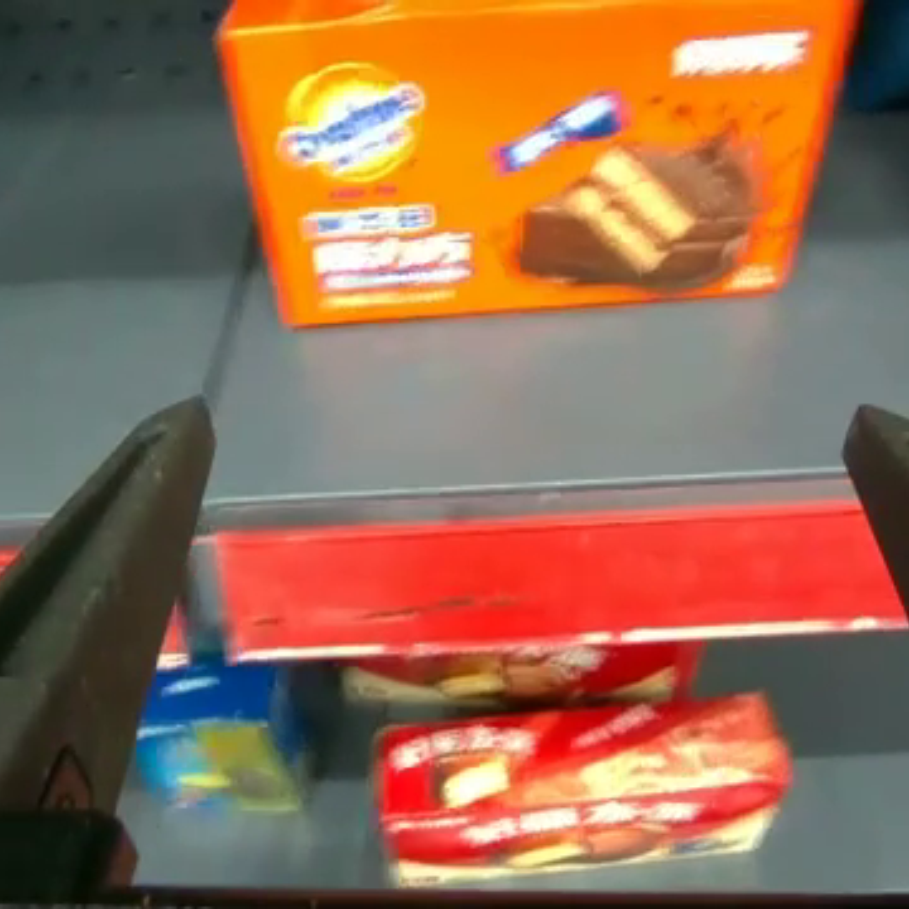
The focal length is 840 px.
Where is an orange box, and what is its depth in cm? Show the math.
Position in the image: (521, 152)
Opposite edges: (246, 162), (816, 162)
Apparent span = 816 - 246 = 570 px
Actual span: about 19.0 cm
Distance from the camera = focal length * actual span / apparent span = 840 * 19.0 / 570 = 28.0 cm
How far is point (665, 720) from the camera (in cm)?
51.3
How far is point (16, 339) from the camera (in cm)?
31.2
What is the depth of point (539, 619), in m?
0.255
